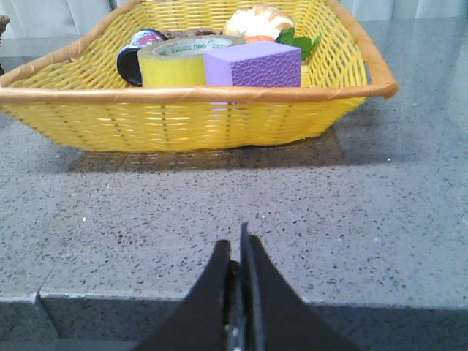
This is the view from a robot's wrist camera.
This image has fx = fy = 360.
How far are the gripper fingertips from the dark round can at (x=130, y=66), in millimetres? Distance from the claw tips to the dark round can at (x=130, y=66) is estimated at 350 millimetres.
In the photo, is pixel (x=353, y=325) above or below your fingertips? Pixel (x=353, y=325) appears below the fingertips in the photo.
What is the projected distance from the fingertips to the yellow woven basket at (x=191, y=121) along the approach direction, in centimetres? The fingertips would draw level with the yellow woven basket at (x=191, y=121) after a forward move of 16.0 centimetres.
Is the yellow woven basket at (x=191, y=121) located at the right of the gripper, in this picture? Nope
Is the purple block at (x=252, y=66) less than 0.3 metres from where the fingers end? Yep
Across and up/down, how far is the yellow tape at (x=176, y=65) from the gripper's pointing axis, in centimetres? To center the yellow tape at (x=176, y=65) on the tool axis, the gripper moves 5.4 centimetres to the left and 4.3 centimetres up.
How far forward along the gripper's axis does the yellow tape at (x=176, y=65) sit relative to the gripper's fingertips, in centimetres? The yellow tape at (x=176, y=65) lies ahead of the gripper tips, along the gripper axis, by 23.5 centimetres.
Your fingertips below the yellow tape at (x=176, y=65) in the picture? Yep.
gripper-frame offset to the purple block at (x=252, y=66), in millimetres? The hand-frame displacement from the fingertips to the purple block at (x=252, y=66) is 11 millimetres to the right, 47 millimetres up and 176 millimetres forward.
